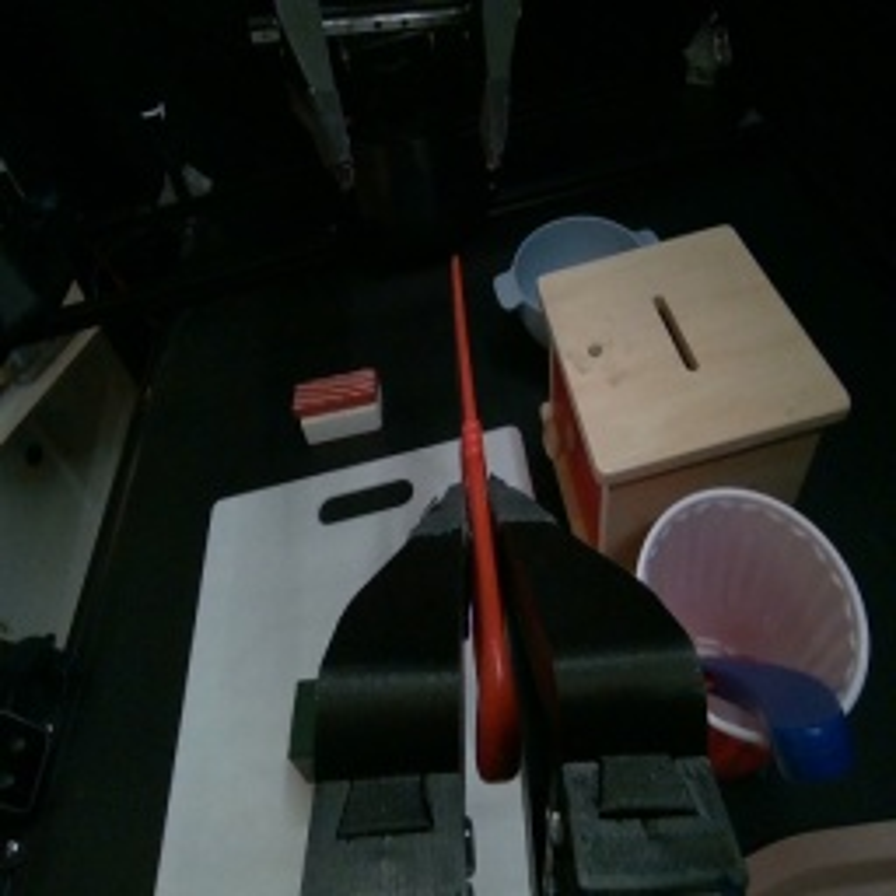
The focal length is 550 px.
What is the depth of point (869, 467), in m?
0.415
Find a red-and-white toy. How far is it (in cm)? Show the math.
Location: (337, 400)
Edge pixels: (297, 416), (379, 397)
Size in the image = sqrt((379 - 297)^2 + (416 - 397)^2) = 84 px
Real size ≈ 7.4 cm
Depth = focal length * real size / size in the image = 550 * 7.4 / 84 = 48.5 cm
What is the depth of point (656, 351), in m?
0.343
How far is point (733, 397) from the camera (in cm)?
31.5
